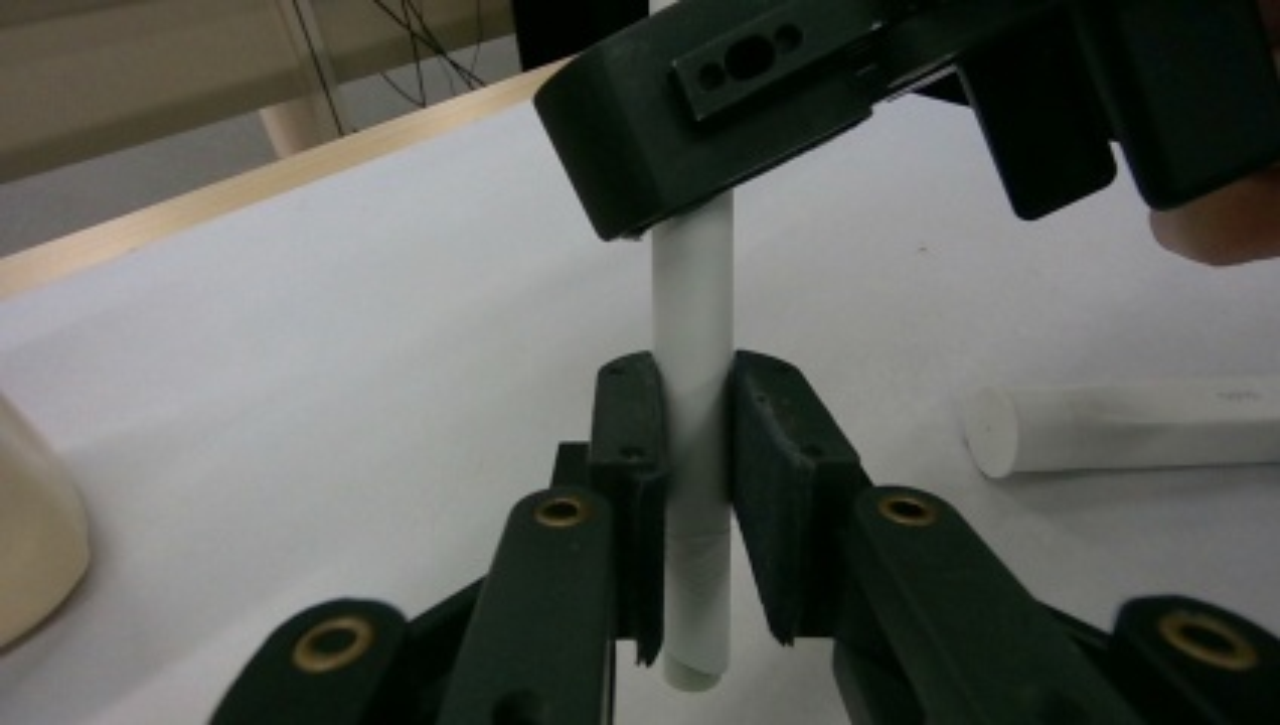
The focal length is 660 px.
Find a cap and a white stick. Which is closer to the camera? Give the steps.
Cap: pixel (1127, 424), depth ≈ 17.8 cm
White stick: pixel (695, 454), depth ≈ 9.5 cm
Depths: 9.5 < 17.8
Answer: white stick
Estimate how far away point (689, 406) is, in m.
0.09
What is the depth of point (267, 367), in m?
0.25
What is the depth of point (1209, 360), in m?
0.22
